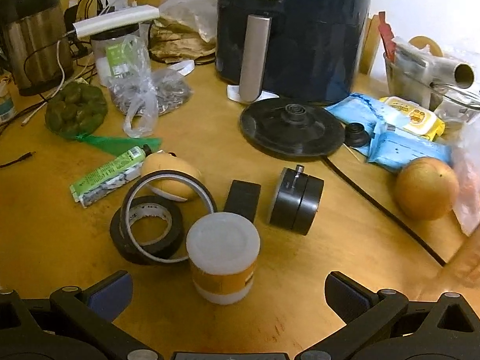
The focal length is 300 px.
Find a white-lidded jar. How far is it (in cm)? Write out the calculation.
Position in the image: (223, 242)
Opposite edges: (187, 251), (255, 264)
Apparent size = sqrt((255 - 187)**2 + (264 - 251)**2) = 69 px
True size ~ 4.9 cm
Depth = focal length * true size / apparent size = 300 * 4.9 / 69 = 21.3 cm
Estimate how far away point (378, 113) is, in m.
0.404
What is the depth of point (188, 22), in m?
0.552
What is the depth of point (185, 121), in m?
0.424
